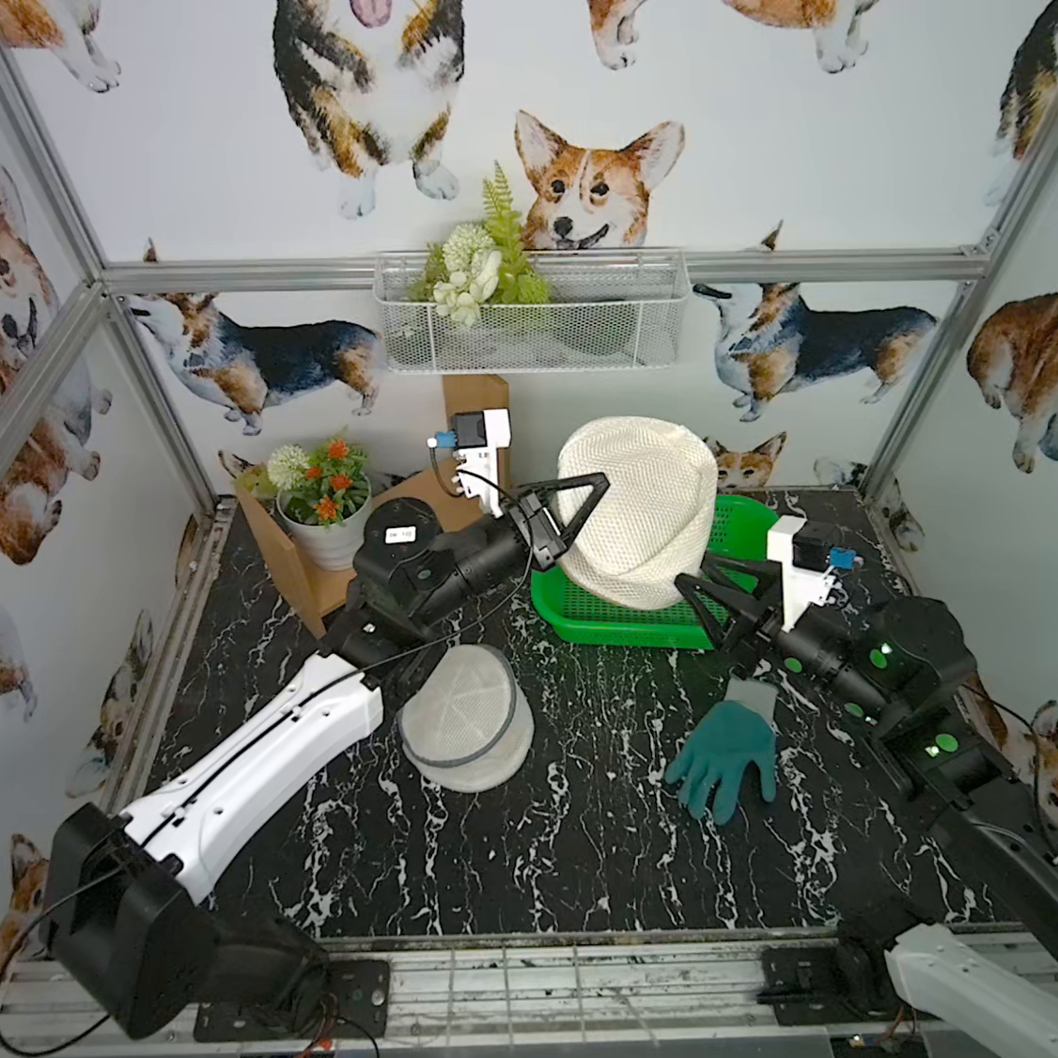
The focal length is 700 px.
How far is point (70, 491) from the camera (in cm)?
86.5
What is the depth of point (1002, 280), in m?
0.946
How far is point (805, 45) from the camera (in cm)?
77.9
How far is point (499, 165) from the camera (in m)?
0.752
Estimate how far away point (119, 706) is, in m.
0.995
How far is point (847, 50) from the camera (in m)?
0.785
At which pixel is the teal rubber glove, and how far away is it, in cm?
(737, 734), 95.0 cm
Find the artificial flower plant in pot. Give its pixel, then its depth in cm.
(324, 483), 94.4 cm
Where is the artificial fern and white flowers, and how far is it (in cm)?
(474, 264), 80.7 cm
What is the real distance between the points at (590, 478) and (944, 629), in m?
0.296
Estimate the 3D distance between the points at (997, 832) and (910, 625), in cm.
15.2
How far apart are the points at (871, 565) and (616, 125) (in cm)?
77.0
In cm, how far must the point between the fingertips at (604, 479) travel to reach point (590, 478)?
1.6
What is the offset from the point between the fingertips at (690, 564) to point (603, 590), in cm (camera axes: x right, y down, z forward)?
-7.4, 2.8, 5.5
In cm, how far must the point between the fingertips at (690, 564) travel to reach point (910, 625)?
19.6
